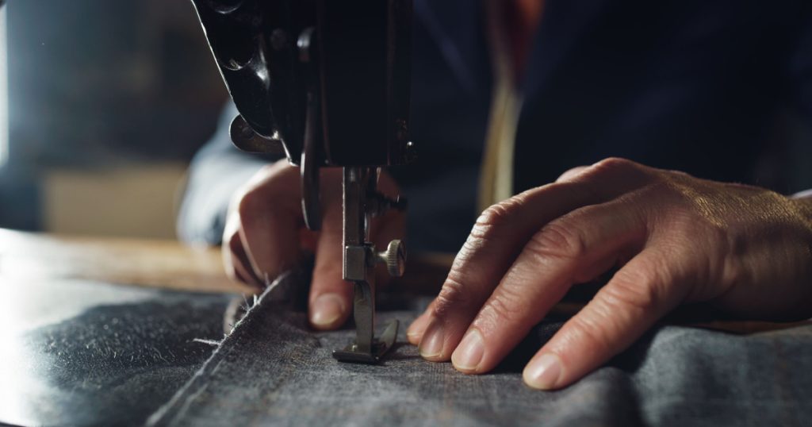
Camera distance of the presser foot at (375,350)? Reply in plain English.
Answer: The presser foot at (375,350) sits 28.2 cm from the camera.
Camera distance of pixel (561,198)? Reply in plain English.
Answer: Pixel (561,198) sits 28.5 cm from the camera.
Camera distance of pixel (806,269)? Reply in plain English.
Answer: Pixel (806,269) sits 28.6 cm from the camera.
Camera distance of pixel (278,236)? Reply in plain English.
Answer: Pixel (278,236) sits 36.8 cm from the camera.
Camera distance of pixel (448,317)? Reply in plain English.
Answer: Pixel (448,317) sits 27.8 cm from the camera.
